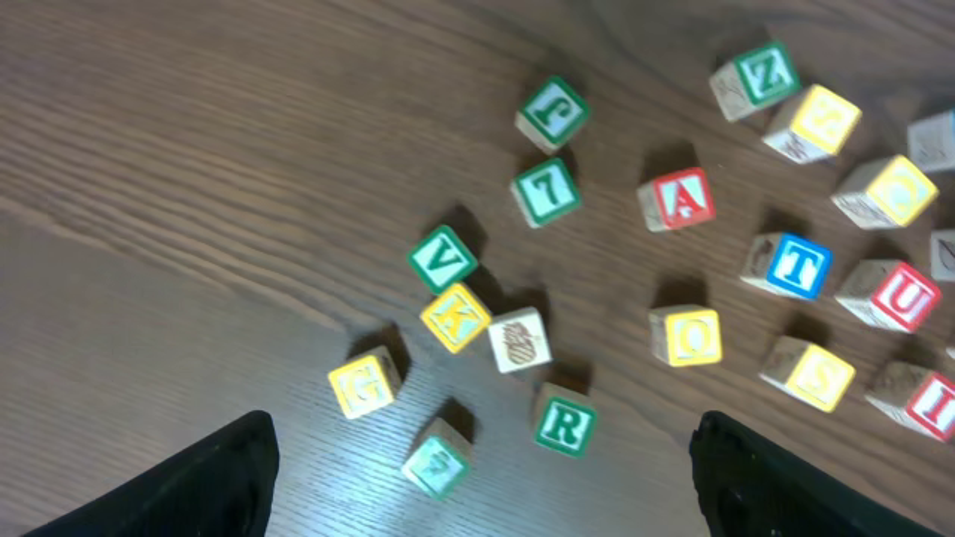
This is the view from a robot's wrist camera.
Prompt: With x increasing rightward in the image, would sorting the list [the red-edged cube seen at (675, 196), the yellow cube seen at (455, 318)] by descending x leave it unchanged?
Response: yes

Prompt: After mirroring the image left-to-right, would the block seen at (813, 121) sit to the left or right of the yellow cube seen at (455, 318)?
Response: left

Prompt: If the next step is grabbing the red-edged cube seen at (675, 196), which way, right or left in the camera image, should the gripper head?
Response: right

